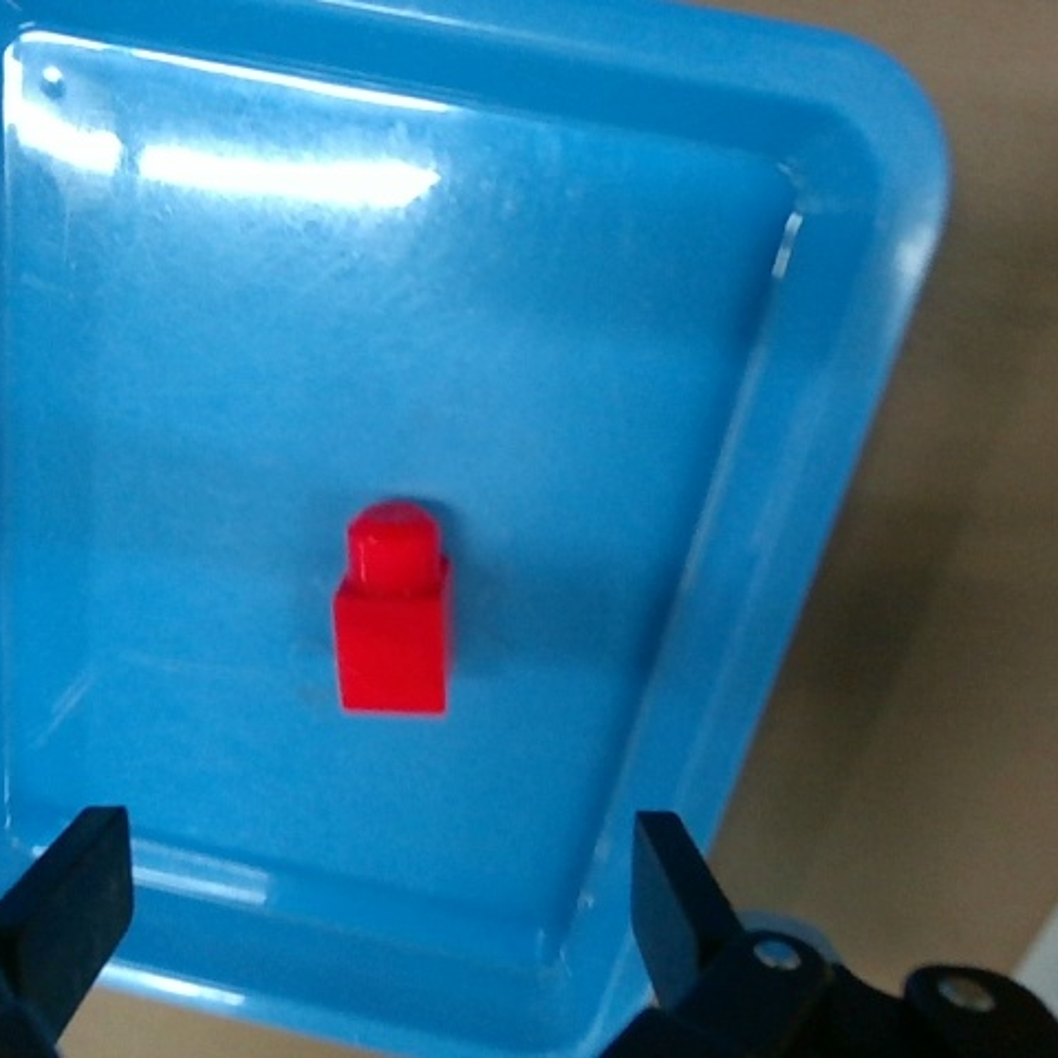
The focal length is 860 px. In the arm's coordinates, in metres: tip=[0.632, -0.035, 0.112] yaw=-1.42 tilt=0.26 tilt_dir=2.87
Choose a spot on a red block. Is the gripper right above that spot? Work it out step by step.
Red block: pixel (395, 594)
Spot straight below the gripper: (430, 661)
Error right in the picture ≈ -0.010 m
Error up in the picture ≈ 0.019 m
Picture right, in the arm's axes = (cos(yaw), sin(yaw)) = (cos(-1.42), sin(-1.42)) = (0.150, -0.989)
Picture up, in the arm's axes = (-sin(yaw), cos(yaw)) = (0.989, 0.150)
Move = error right × picture right + error up × picture up = -0.010 × (0.150, -0.989) + 0.019 × (0.989, 0.150) = (0.017, 0.013) m
New position = tip + move = (0.632, -0.035) + (0.017, 0.013) = (0.649, -0.022) m
Distance to move = √(0.017² + 0.013²) = 0.021 m
Lined up (within 0.02 m)? 0.021 ≥ 0.02, so no
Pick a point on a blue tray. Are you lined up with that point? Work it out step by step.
Blue tray: pixel (230, 274)
Spot straight below the gripper: (430, 661)
Error right in the picture ≈ -0.058 m
Error up in the picture ≈ 0.106 m
Picture right, in the arm's axes = (cos(yaw), sin(yaw)) = (cos(-1.42), sin(-1.42)) = (0.150, -0.989)
Picture up, in the arm's axes = (-sin(yaw), cos(yaw)) = (0.989, 0.150)
Move = error right × picture right + error up × picture up = -0.058 × (0.150, -0.989) + 0.106 × (0.989, 0.150) = (0.096, 0.073) m
New position = tip + move = (0.632, -0.035) + (0.096, 0.073) = (0.728, 0.038) m
Distance to move = √(0.096² + 0.073²) = 0.121 m
Lined up (within 0.02 m)? 0.121 ≥ 0.02, so no
